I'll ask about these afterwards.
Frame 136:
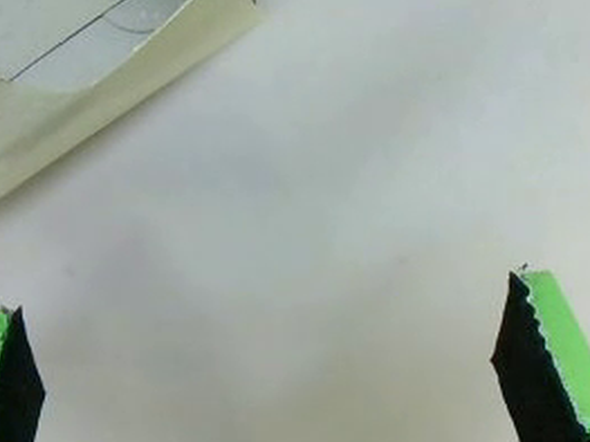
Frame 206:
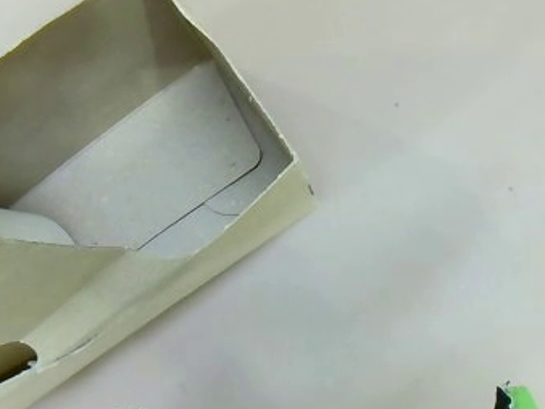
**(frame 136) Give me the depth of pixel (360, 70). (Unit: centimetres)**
About 23.8 centimetres.

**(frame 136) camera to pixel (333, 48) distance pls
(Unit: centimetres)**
About 23.8 centimetres.

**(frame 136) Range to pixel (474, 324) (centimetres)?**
About 24.3 centimetres.

